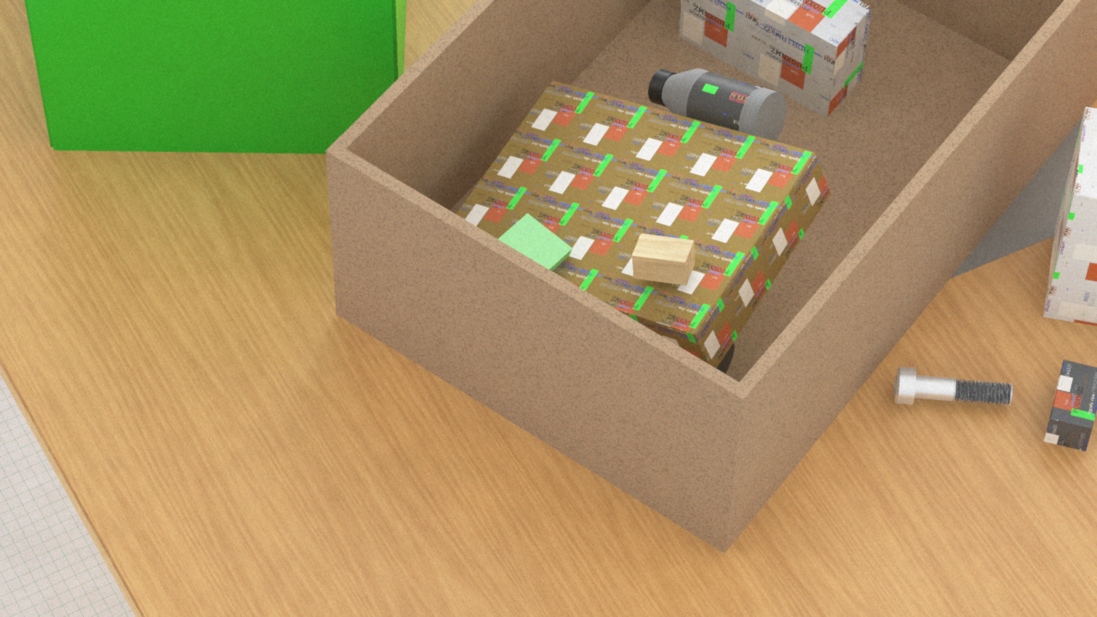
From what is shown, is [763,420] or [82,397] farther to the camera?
[82,397]

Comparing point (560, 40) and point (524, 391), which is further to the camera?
point (560, 40)

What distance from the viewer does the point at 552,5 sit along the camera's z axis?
2.65 metres

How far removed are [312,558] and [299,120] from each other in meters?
0.42

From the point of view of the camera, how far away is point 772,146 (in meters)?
2.52

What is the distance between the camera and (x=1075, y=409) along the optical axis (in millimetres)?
2533

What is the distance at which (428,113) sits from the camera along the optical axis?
2.54 meters

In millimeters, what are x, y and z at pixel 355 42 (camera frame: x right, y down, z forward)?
(-163, -225, 2604)

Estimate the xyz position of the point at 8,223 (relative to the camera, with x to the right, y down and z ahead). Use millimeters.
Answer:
(-469, -74, 2672)

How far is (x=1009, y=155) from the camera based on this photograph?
2614mm

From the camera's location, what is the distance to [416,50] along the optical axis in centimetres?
279.8

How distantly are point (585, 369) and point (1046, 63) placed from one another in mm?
481

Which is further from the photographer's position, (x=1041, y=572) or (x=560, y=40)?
(x=560, y=40)

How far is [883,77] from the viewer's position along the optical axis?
278.4cm

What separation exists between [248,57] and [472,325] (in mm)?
326

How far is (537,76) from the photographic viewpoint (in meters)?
2.70

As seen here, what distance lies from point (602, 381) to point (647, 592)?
179 millimetres

